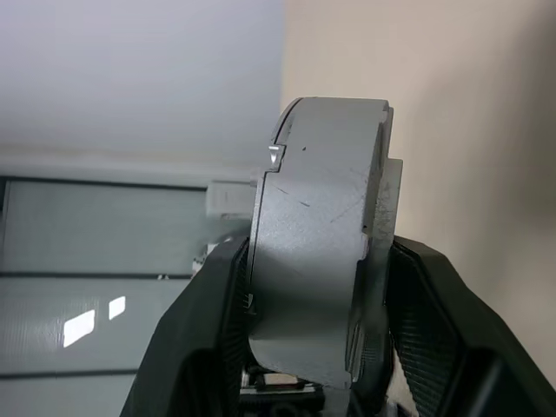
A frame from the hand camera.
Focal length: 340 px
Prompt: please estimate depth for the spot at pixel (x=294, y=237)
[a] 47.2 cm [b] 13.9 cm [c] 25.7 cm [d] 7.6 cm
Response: [d]

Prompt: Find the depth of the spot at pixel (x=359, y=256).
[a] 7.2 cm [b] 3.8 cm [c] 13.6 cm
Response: [a]

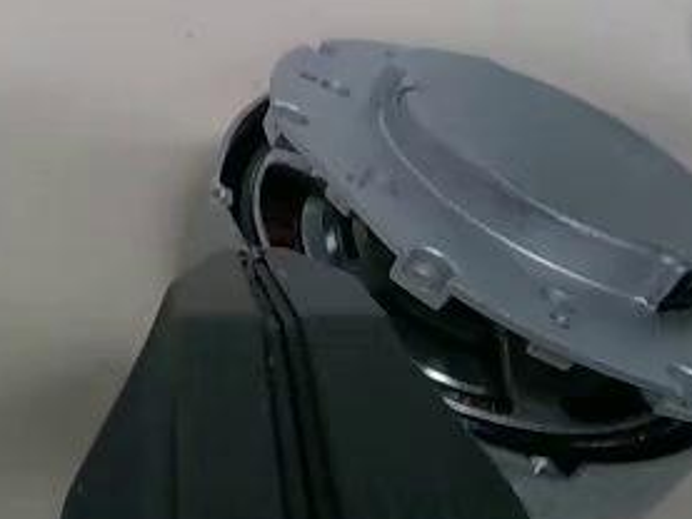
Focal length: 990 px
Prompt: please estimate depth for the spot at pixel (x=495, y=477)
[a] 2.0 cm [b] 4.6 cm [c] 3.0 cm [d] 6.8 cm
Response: [d]

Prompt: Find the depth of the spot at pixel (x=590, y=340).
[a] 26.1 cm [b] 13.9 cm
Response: [b]

